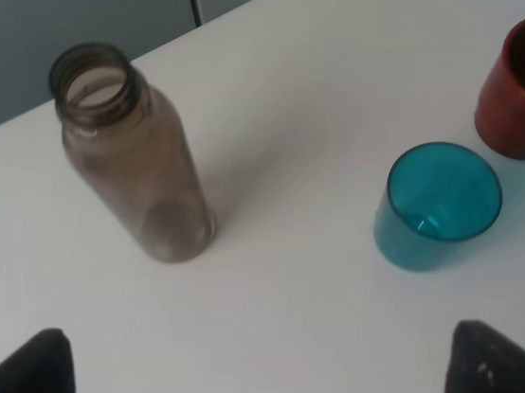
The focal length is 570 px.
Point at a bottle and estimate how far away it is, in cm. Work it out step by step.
Position in the image: (124, 142)
Opposite edges: (92, 187), (177, 114)
Span in pixels = √((177 - 92)² + (187 - 114)²) = 112 px
Real span ≈ 6.1 cm
Depth = focal length × real span / span in pixels = 570 × 6.1 / 112 = 31.0 cm
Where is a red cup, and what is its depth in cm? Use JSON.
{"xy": [505, 114], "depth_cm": 43.4}
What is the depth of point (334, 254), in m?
0.455
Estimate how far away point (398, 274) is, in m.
0.446
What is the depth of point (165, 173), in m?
0.324
